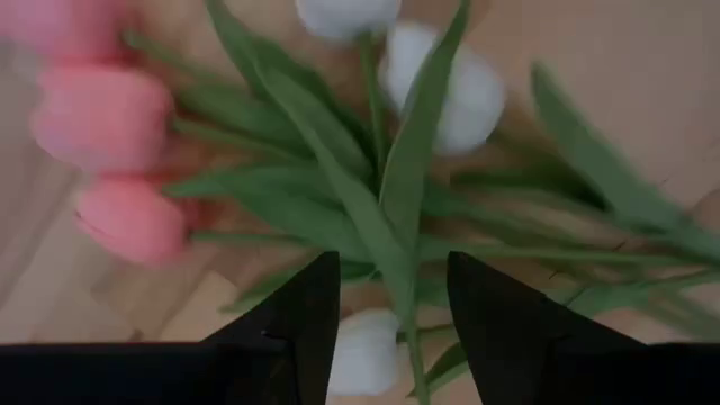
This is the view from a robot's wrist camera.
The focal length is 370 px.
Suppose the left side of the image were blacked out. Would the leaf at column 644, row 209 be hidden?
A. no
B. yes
A.
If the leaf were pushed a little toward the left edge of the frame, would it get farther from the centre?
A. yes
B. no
B.
